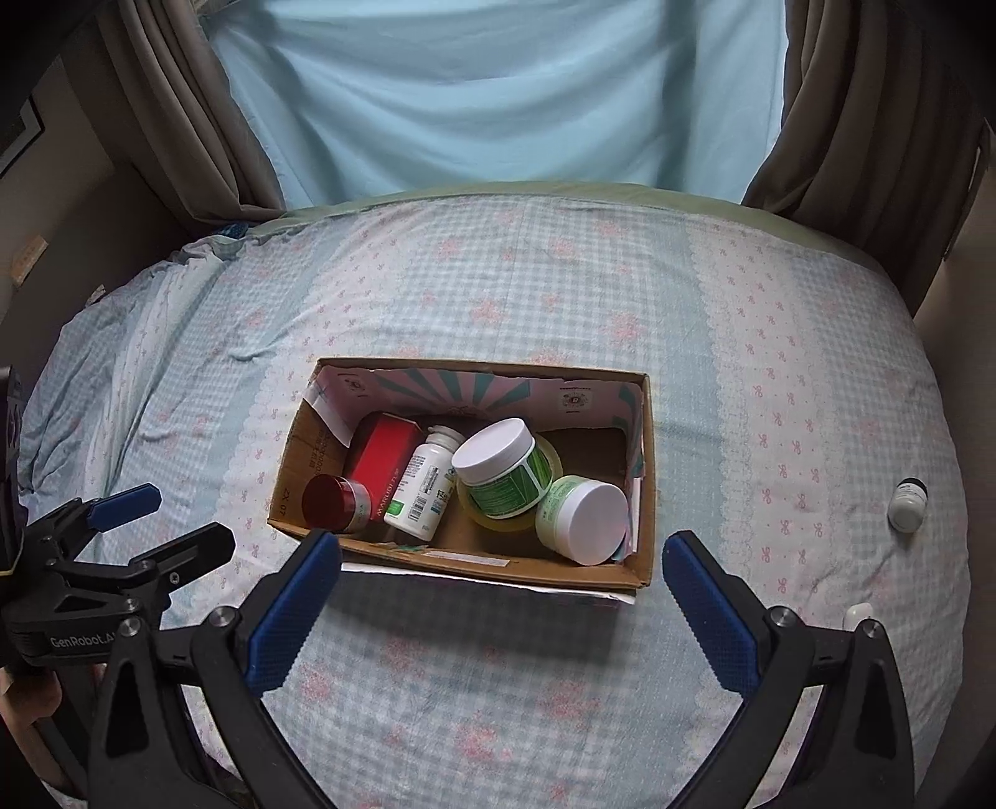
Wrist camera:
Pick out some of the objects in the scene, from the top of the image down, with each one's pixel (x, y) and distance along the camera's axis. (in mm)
cardboard box: [599, 422]; 358 mm
red box: [382, 445]; 360 mm
green white jar: [502, 466]; 283 mm
small white bottle: [420, 498]; 329 mm
red jar: [333, 504]; 301 mm
green white jar: [583, 520]; 275 mm

